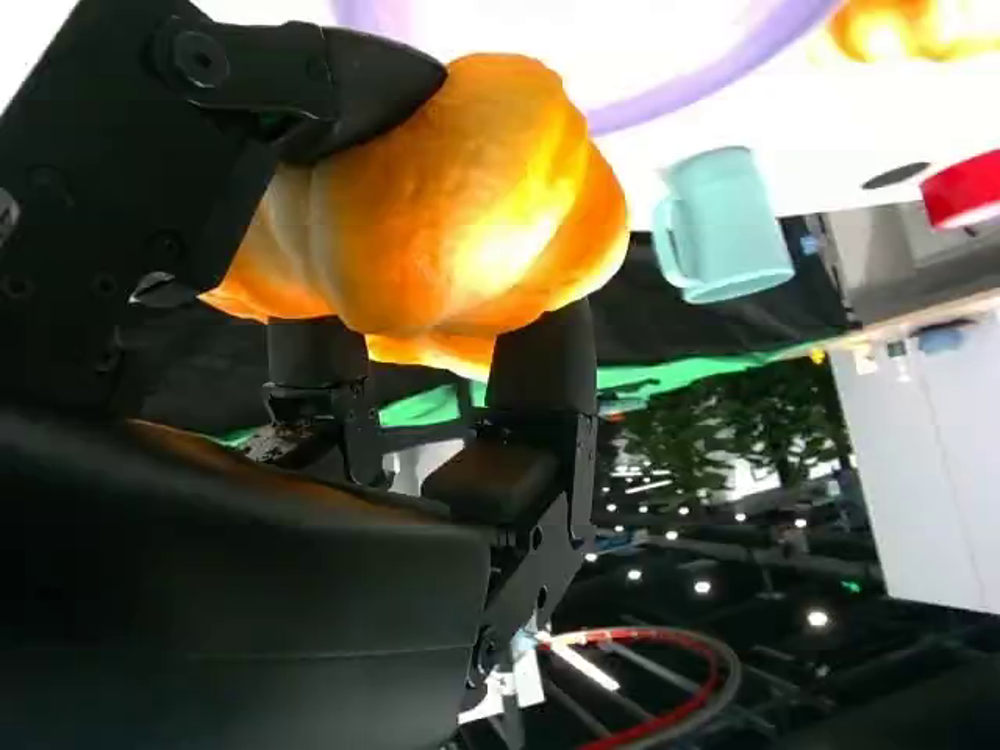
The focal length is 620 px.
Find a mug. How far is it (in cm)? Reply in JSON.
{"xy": [721, 246], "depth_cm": 41.5}
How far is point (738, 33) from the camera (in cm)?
26.3
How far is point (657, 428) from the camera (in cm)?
395.6
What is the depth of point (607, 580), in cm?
424.5
